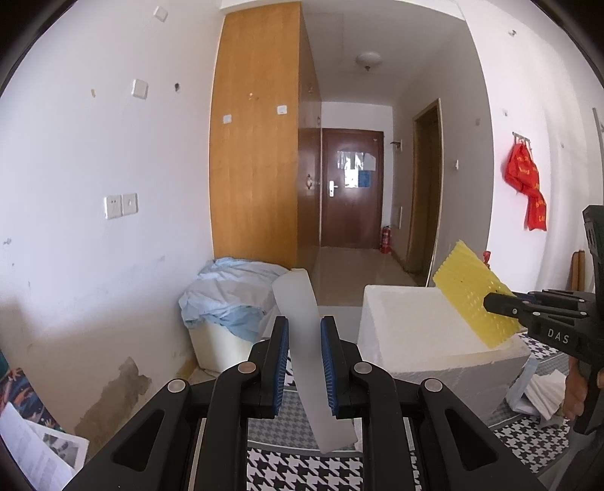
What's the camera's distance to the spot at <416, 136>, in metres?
The spot at <416, 136> sits 2.29 m from the camera.
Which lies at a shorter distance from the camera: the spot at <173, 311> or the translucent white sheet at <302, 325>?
Comparing the spot at <173, 311> with the translucent white sheet at <302, 325>, the nearer to the camera is the translucent white sheet at <302, 325>.
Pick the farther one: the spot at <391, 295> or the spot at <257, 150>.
Between the spot at <391, 295> and the spot at <257, 150>, the greater distance from the camera belongs to the spot at <257, 150>.
